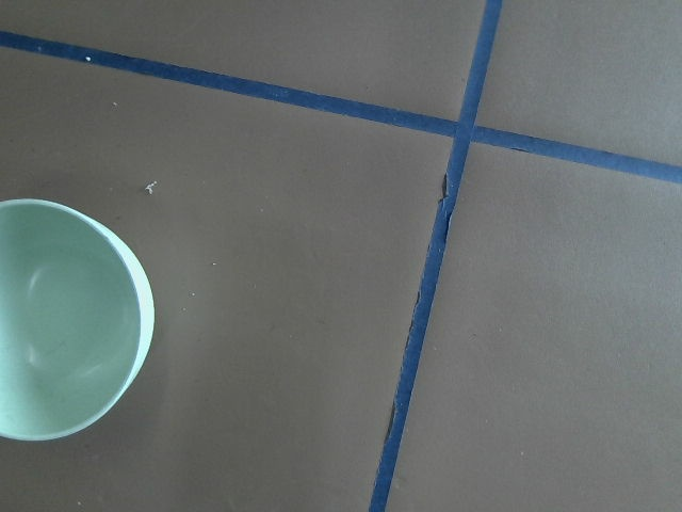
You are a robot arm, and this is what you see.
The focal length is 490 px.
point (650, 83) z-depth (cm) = 29.6
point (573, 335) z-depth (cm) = 30.4
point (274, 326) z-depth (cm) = 31.7
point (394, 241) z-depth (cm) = 31.0
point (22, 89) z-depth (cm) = 32.3
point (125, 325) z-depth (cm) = 31.1
